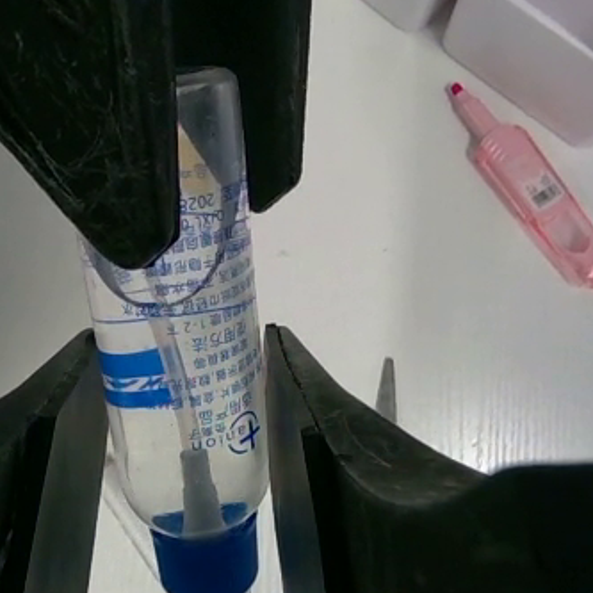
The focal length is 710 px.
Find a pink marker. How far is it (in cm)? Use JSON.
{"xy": [504, 152], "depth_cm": 32.8}
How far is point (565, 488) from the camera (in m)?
0.033
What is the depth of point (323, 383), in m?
0.108
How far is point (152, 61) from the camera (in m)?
0.094
